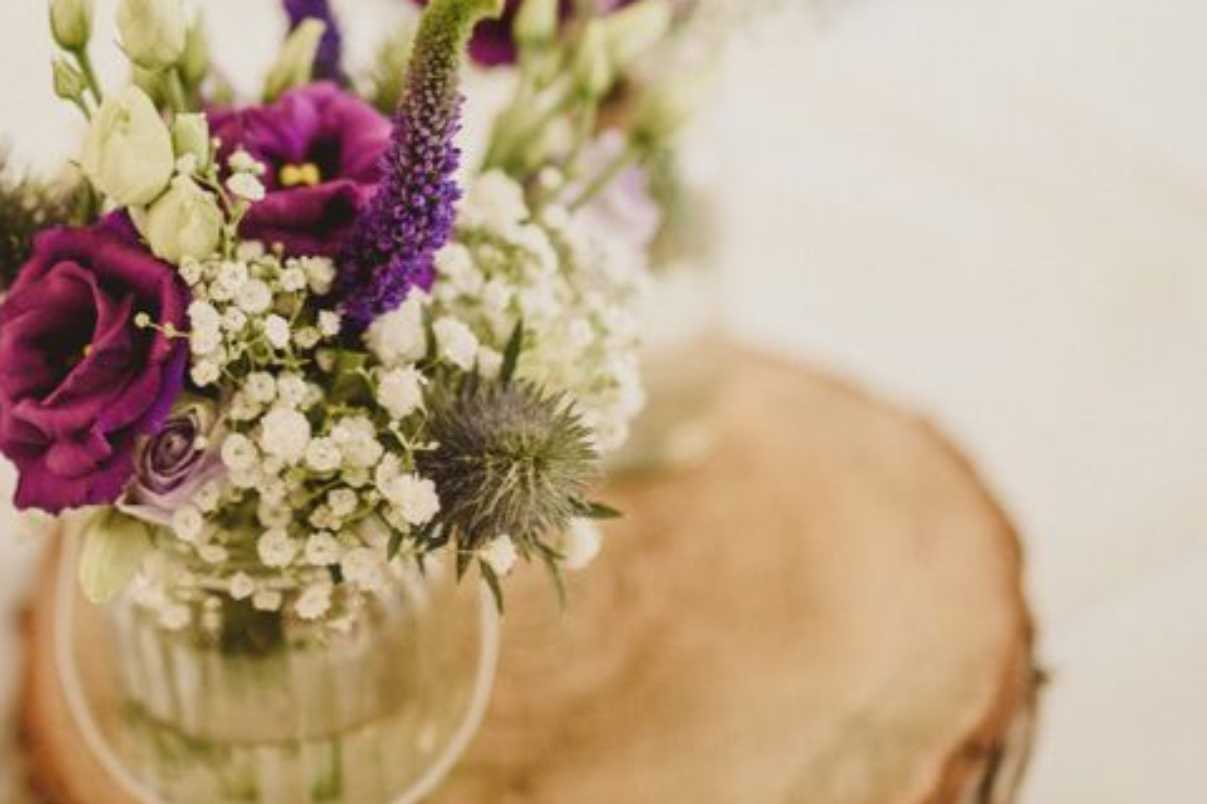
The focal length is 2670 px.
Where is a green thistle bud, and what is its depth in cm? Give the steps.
Location: (506, 463)
Edge pixels: (463, 378), (556, 559)
Apparent size = √((556 − 463)² + (559 − 378)²) = 203 px
Real size ≈ 4.0 cm
Depth = focal length × real size / apparent size = 2670 × 4.0 / 203 = 52.6 cm
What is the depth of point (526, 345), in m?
0.553
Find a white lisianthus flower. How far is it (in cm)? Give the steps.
Location: (129, 149)
Edge pixels: (126, 89), (132, 204)
Apparent size = √((132 − 126)² + (204 − 89)²) = 115 px
Real size ≈ 2.2 cm
Depth = focal length × real size / apparent size = 2670 × 2.2 / 115 = 51.1 cm
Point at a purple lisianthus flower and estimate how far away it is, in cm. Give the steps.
Location: (79, 363)
Edge pixels: (44, 511), (119, 212)
Apparent size = √((119 − 44)² + (511 − 212)²) = 308 px
Real size ≈ 6.0 cm
Depth = focal length × real size / apparent size = 2670 × 6.0 / 308 = 52.0 cm
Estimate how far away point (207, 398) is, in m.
0.539
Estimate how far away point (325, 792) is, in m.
0.612
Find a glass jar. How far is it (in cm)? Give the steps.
Location: (280, 712)
Edge pixels: (74, 712), (481, 712)
Apparent size = 481 − 74 = 407 px
Real size ≈ 9.3 cm
Depth = focal length × real size / apparent size = 2670 × 9.3 / 407 = 61.0 cm
